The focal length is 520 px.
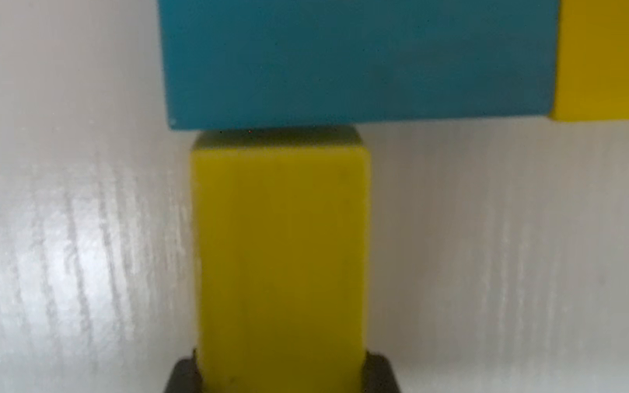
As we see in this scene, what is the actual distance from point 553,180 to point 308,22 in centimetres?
5.9

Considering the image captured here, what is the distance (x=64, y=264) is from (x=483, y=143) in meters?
0.082

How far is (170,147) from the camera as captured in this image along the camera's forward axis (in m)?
0.094

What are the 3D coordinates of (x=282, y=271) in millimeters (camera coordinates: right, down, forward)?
(-5, 10, 84)

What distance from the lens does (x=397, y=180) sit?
10.3cm

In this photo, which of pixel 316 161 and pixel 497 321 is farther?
pixel 497 321

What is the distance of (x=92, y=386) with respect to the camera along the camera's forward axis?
0.355 ft

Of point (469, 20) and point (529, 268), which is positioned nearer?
point (469, 20)

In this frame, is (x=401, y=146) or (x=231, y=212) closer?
(x=231, y=212)

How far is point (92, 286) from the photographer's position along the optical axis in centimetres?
10.1

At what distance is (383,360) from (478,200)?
0.033 m

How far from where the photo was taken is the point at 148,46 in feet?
0.284

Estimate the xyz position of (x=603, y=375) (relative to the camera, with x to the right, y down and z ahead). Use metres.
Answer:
(0.059, 0.033, 0.122)

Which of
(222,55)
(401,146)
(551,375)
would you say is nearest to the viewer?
(222,55)

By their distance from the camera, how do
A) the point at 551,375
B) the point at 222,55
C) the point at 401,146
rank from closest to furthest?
the point at 222,55, the point at 401,146, the point at 551,375

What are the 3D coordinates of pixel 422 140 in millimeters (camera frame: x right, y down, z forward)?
(20, -10, 101)

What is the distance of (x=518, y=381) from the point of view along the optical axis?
0.120 m

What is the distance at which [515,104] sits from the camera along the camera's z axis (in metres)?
0.085

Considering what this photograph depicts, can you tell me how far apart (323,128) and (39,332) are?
0.220 ft

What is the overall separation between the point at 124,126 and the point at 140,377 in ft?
0.160

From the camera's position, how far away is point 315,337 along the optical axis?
0.088 metres

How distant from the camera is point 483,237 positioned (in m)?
0.109
